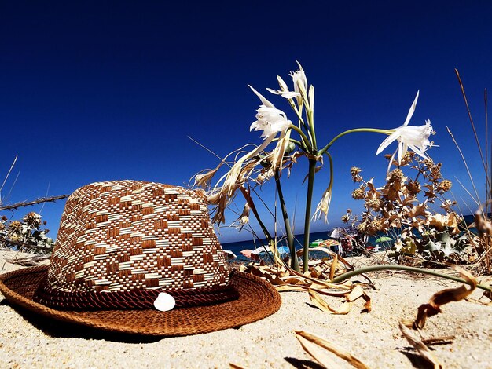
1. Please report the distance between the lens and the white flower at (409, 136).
Depth: 48.2 cm.
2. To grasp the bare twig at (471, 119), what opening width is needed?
Looks like 0.3 cm.
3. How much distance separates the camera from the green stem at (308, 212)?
I'd estimate 54.6 cm.
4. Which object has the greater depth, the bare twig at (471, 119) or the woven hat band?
the bare twig
